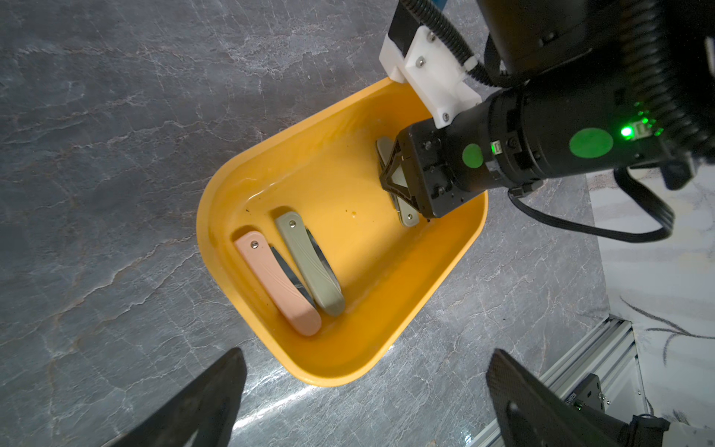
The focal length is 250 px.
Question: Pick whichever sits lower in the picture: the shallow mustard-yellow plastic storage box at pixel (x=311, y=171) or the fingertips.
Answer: The fingertips are lower in the picture.

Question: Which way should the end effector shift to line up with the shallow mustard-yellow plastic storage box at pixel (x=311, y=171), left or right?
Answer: From what I can see, left.

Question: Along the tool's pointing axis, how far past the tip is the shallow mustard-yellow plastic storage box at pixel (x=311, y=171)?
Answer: 6.8 in in the pointing direction.

